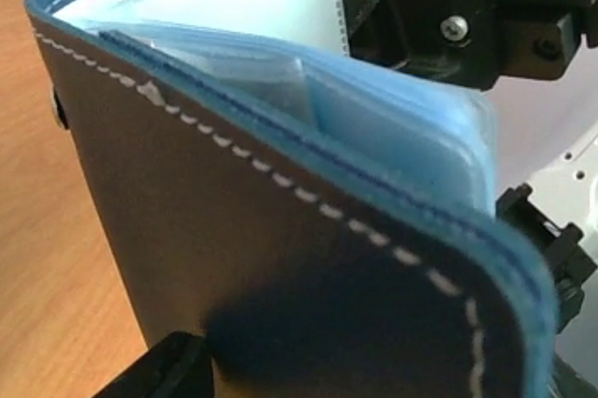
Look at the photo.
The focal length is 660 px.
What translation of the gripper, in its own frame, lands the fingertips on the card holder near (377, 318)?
Right 2 millimeters, up 32 millimeters, back 26 millimeters.
